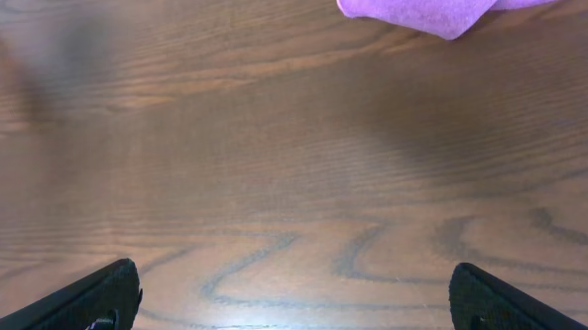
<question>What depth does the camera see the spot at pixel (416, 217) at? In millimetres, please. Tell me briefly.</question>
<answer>That's 291 millimetres.</answer>
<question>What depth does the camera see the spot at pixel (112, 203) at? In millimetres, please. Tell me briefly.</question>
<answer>That's 371 millimetres.</answer>
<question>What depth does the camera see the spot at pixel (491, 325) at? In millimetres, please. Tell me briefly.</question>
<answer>That's 75 millimetres.</answer>
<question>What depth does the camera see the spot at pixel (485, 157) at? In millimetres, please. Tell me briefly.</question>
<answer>That's 291 millimetres.</answer>
